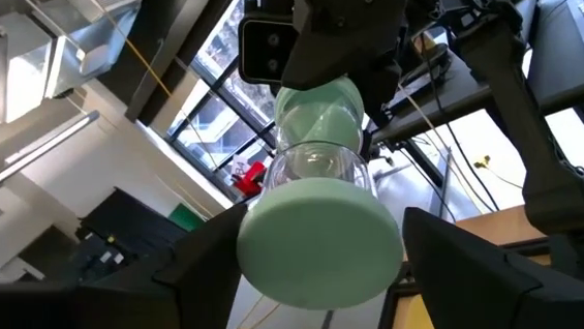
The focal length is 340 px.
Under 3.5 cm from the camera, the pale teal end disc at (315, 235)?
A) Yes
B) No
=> B
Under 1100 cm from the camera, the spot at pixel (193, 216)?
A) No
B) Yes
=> B
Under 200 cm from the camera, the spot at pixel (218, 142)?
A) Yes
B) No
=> B
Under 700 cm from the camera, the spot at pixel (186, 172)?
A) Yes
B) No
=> A
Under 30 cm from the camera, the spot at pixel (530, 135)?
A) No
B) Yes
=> A
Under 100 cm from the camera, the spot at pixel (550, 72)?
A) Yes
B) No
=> A
